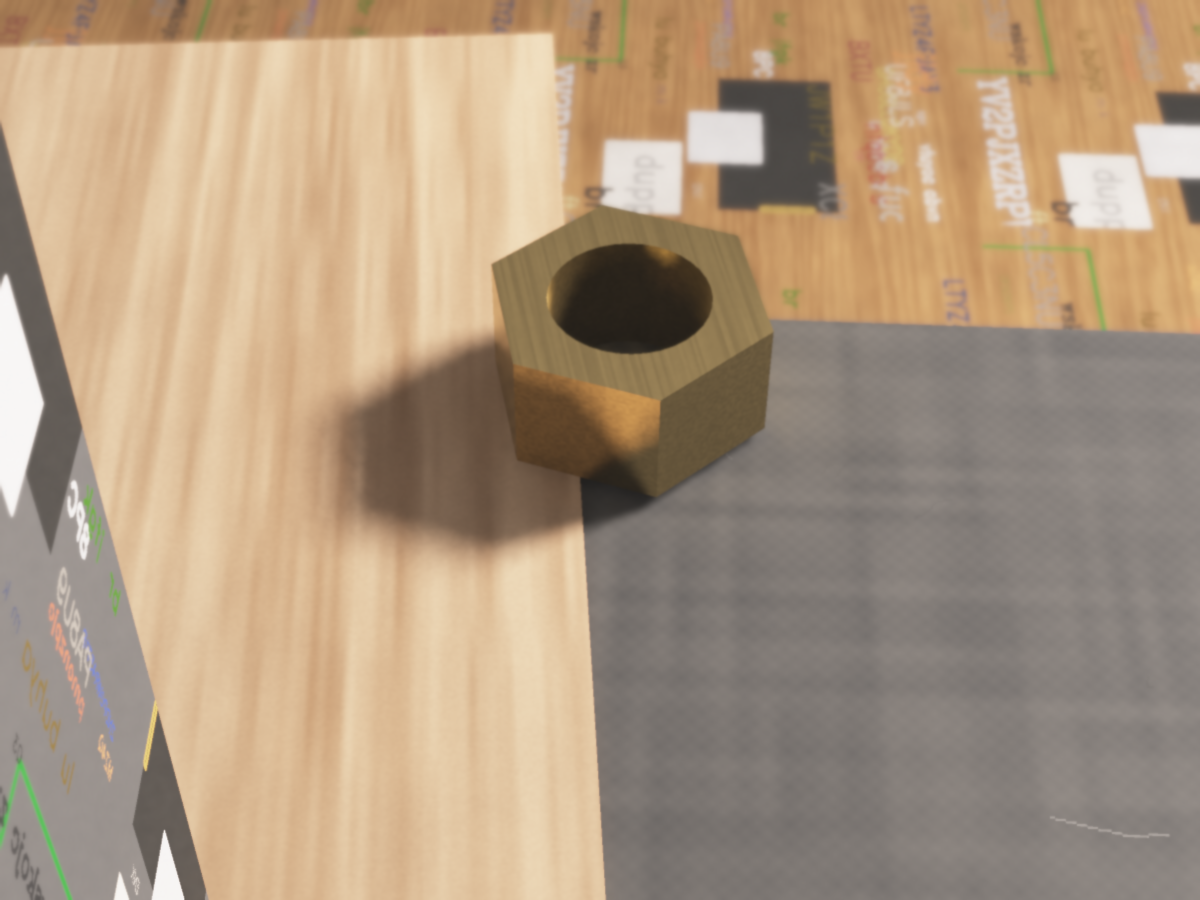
pixel (1149, 790) camera depth ... 0.254 metres
depth difference (pixel (914, 127) farther than the nut at (630, 397)) ... 1.090 metres
real distance pixel (1149, 790) to the nut at (630, 397) ... 0.088 metres
estimated depth of pixel (161, 831) ... 0.197 metres
